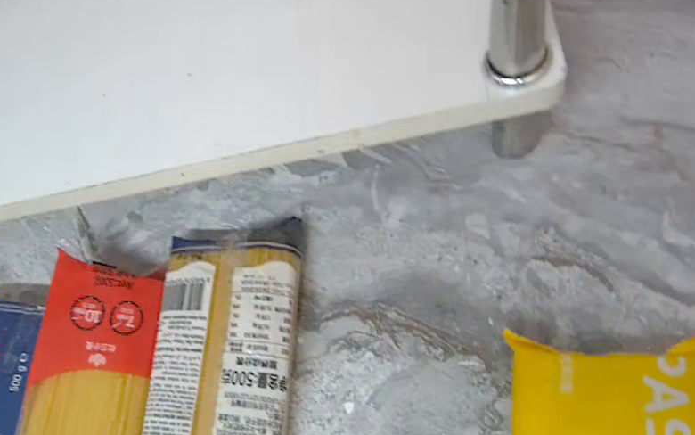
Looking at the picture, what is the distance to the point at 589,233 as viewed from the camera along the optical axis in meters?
0.350

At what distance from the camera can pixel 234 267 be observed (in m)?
0.350

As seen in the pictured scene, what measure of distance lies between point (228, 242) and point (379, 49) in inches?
5.34

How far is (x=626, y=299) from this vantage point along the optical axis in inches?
13.05

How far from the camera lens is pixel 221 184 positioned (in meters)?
0.411

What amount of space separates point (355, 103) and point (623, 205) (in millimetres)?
149

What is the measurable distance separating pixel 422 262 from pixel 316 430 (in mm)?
108

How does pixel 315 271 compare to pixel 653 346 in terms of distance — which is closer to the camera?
pixel 653 346

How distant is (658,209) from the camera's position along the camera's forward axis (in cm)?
34.9

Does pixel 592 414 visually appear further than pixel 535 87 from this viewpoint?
No

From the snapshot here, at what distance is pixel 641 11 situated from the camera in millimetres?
405

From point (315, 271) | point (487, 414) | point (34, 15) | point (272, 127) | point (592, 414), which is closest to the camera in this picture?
point (592, 414)

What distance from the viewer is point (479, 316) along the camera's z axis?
0.339 meters

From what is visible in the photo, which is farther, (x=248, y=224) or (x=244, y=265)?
(x=248, y=224)

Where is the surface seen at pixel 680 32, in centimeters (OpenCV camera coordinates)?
(18.1, -9.6, 39.4)

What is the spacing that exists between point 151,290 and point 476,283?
0.630 feet

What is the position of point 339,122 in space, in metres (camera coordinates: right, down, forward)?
(-0.008, -0.047, 0.331)

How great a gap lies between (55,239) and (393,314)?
259mm

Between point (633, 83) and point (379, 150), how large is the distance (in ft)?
0.471

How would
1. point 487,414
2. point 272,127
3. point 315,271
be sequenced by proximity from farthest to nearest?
point 315,271
point 272,127
point 487,414

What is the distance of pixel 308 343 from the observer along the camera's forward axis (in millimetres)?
349

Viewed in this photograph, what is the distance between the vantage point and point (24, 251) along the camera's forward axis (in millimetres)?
422

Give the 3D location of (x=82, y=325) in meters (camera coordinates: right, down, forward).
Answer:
(-0.165, 0.063, 0.340)
